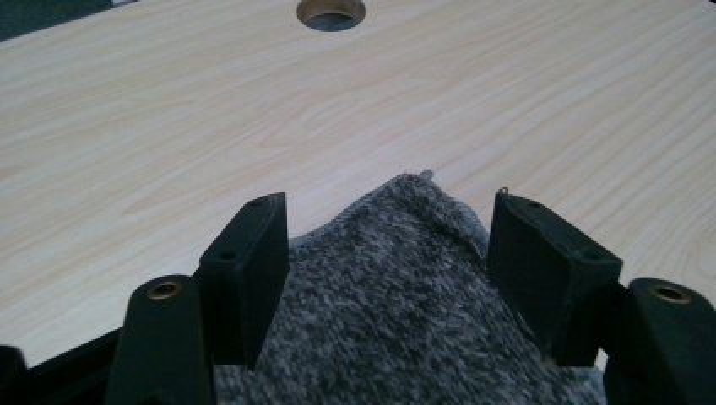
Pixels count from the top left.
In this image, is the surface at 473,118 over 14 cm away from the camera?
yes
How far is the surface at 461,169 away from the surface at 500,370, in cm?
about 10 cm
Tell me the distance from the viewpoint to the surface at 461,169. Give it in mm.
about 191 mm
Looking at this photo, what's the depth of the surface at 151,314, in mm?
about 61 mm
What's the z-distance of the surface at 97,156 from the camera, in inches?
about 7 in
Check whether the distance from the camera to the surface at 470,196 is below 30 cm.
yes
